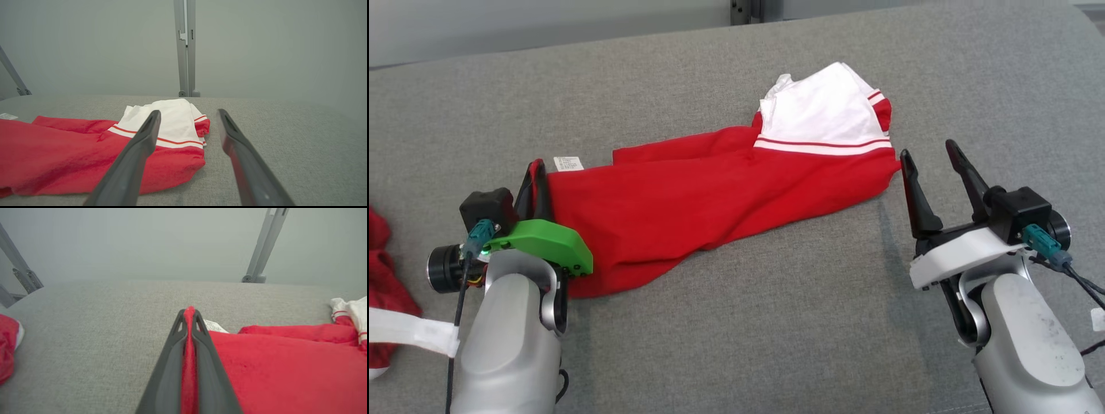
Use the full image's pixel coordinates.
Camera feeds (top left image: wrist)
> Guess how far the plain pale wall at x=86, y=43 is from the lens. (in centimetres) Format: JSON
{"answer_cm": 63.3}
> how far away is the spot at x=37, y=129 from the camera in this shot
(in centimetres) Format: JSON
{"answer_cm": 22.7}
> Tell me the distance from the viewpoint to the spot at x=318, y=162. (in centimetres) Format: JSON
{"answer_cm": 20.4}
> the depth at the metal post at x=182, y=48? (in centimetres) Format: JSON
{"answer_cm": 59.6}
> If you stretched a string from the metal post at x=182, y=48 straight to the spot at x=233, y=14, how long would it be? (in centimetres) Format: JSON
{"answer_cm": 22.6}
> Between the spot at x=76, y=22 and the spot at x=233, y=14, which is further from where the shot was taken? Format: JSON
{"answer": "spot at x=76, y=22"}
